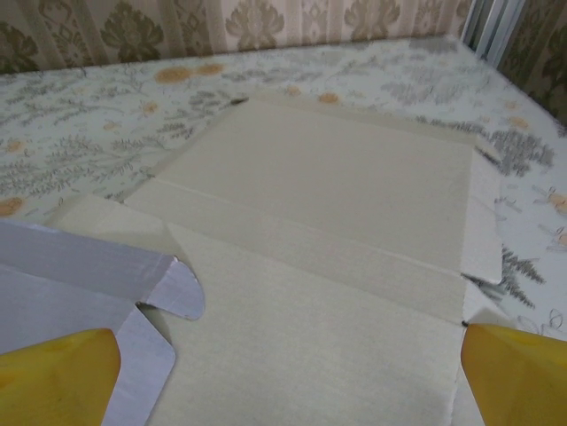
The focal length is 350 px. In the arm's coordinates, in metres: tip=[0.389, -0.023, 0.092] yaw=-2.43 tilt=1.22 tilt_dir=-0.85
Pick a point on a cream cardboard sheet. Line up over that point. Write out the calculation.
Cream cardboard sheet: pixel (310, 204)
Where the gripper would land: (294, 405)
Offset right in the picture: about 0.013 m
Offset up in the picture: about 0.112 m
Picture right, in the arm's axes = (cos(yaw), sin(yaw)) = (cos(-2.43), sin(-2.43)) = (-0.757, -0.653)
Picture up, in the arm's axes = (-sin(yaw), cos(yaw)) = (0.653, -0.757)
Move = offset right * picture right + offset up * picture up = 0.013 * (-0.757, -0.653) + 0.112 * (0.653, -0.757) = (0.063, -0.093) m
Goal = tip + move = (0.389, -0.023) + (0.063, -0.093) = (0.452, -0.116) m
Length of the move = sqrt(0.063^2 + (-0.093)^2) = 0.112 m
Lined up to begin with (within 0.02 m)? 0.112 >= 0.02, so no
